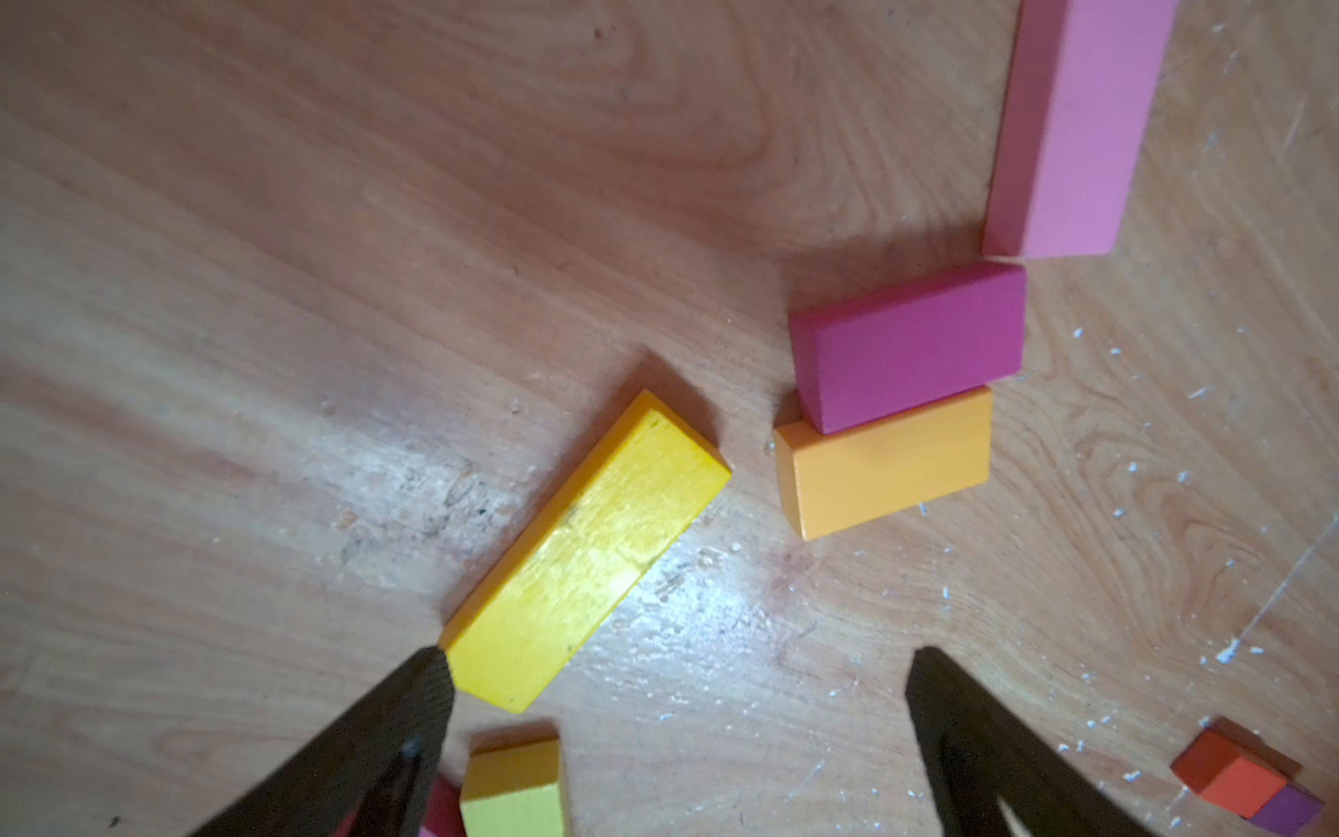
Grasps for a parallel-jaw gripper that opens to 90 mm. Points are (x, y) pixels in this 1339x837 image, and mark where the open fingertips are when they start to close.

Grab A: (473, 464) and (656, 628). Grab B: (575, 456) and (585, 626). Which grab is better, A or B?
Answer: A

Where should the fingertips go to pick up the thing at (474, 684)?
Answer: [[501, 494], [649, 592]]

